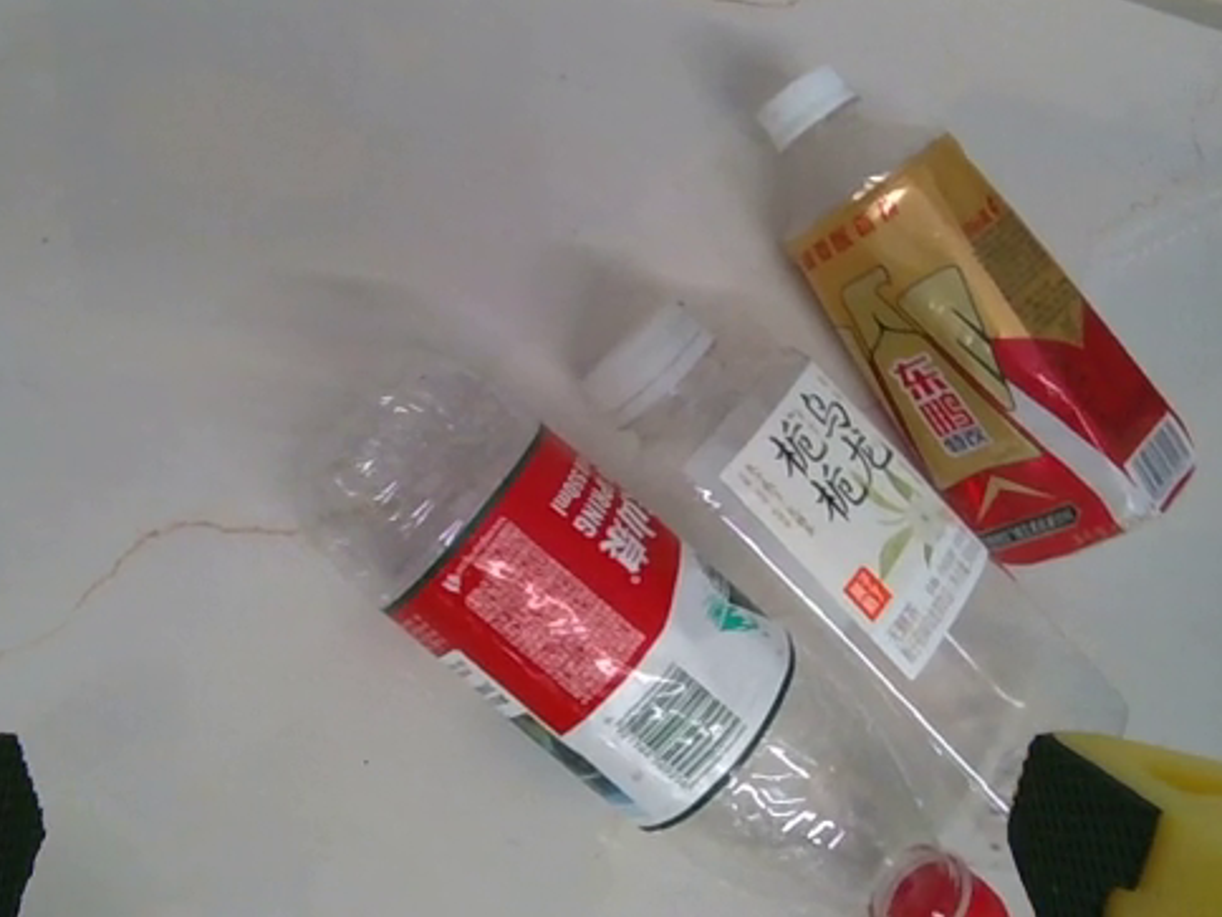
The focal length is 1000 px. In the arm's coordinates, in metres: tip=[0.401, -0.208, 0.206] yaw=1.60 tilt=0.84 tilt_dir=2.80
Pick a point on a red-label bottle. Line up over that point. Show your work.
Red-label bottle: pixel (589, 632)
Where the gripper would land: (252, 762)
Offset right in the picture ≈ 0.070 m
Offset up in the picture ≈ 0.030 m
Picture right, in the arm's axes = (cos(yaw), sin(yaw)) = (cos(1.60), sin(1.60)) = (-0.029, 1.000)
Picture up, in the arm's axes = (-sin(yaw), cos(yaw)) = (-1.000, -0.029)
Move = offset right * picture right + offset up * picture up = 0.070 * (-0.029, 1.000) + 0.030 * (-1.000, -0.029) = (-0.032, 0.069) m
Target = tip + move = (0.401, -0.208) + (-0.032, 0.069) = (0.369, -0.139) m
Distance to move = sqrt((-0.032)^2 + 0.069^2) = 0.076 m
Lined up to begin with (within 0.02 m)? 0.076 >= 0.02, so no
